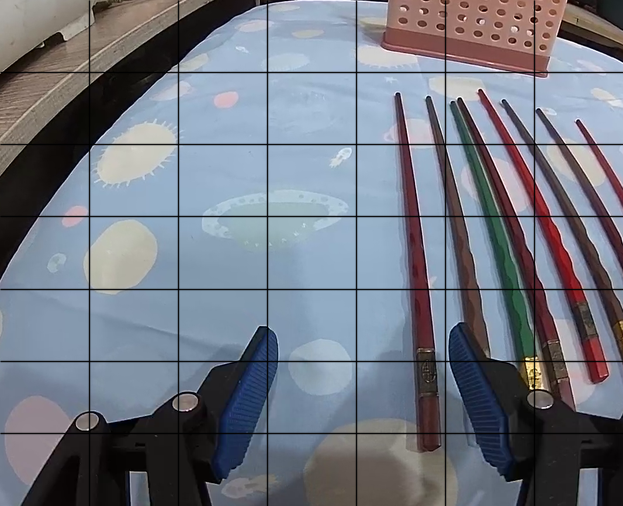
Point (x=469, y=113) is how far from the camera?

231mm.

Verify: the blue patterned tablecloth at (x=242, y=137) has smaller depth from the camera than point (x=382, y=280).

No.

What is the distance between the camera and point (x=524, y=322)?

134mm.

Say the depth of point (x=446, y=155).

204mm.

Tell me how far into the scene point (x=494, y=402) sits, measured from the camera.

73mm.

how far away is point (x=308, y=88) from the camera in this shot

262mm.

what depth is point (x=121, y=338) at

146mm.

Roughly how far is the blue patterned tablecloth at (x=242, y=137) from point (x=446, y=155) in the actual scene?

131mm.

